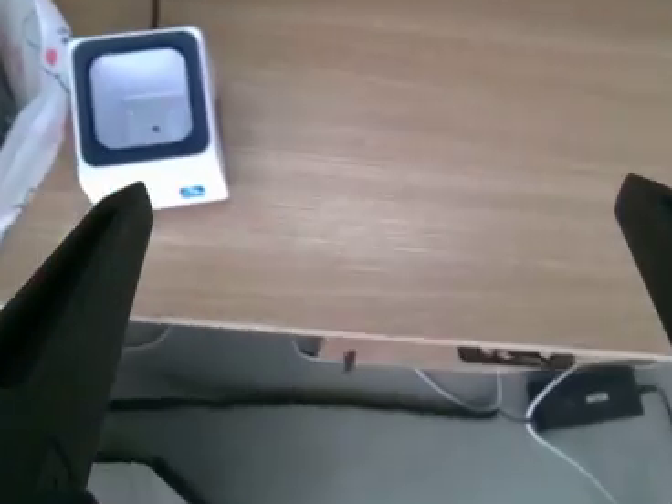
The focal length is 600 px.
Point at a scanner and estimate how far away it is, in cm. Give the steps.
Location: (141, 110)
Edges: (74, 128), (214, 112)
Size in the image = √((214 - 74)² + (128 - 112)²) = 141 px
Actual size ≈ 9.3 cm
Depth = focal length · actual size / size in the image = 600 · 9.3 / 141 = 39.6 cm
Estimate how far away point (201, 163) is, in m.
0.41
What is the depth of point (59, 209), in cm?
44.7
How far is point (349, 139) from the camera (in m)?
0.48
